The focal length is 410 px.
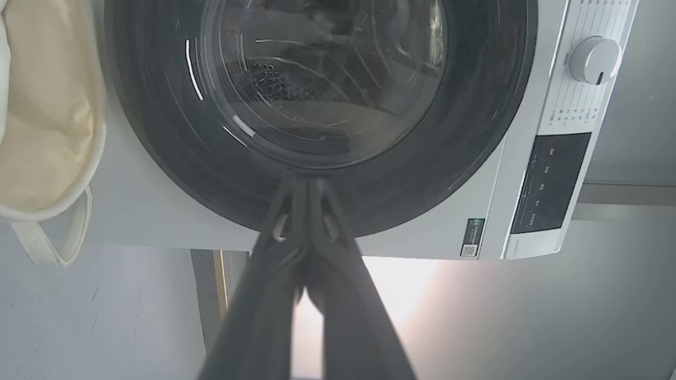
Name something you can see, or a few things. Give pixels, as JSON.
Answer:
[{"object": "white control knob", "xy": [593, 60]}]

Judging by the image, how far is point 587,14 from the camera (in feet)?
1.417

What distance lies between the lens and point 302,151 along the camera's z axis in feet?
1.771

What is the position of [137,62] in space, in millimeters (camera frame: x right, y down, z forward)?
(-231, -145, 440)

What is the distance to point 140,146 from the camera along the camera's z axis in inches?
21.26

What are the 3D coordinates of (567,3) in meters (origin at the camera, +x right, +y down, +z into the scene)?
(0.245, -0.199, 0.425)

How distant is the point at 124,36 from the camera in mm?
421

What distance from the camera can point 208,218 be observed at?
0.586 meters

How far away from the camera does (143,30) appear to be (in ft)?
1.397

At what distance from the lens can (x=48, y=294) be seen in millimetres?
736

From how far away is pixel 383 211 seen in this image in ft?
1.781
